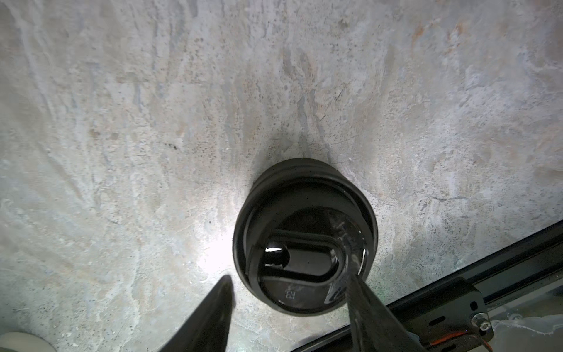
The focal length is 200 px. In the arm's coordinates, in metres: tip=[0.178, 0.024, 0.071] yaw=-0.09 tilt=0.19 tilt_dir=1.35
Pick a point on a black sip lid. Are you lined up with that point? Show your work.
Black sip lid: pixel (305, 238)
Going straight down, the gripper lands at: (286, 267)
Gap right in the picture ≈ 0.011 m
Gap up in the picture ≈ 0.015 m
Picture right, in the arm's axes = (cos(yaw), sin(yaw)) = (cos(-0.09), sin(-0.09)) = (0.996, -0.090)
Picture up, in the arm's axes = (-sin(yaw), cos(yaw)) = (0.090, 0.996)
Move = gap right × picture right + gap up × picture up = 0.011 × (0.996, -0.090) + 0.015 × (0.090, 0.996) = (0.012, 0.014) m
New position = tip + move = (0.178, 0.024) + (0.012, 0.014) = (0.190, 0.038) m
Distance to move = √(0.012² + 0.014²) = 0.018 m
Lined up (within 0.02 m)? 0.018 < 0.02, so yes
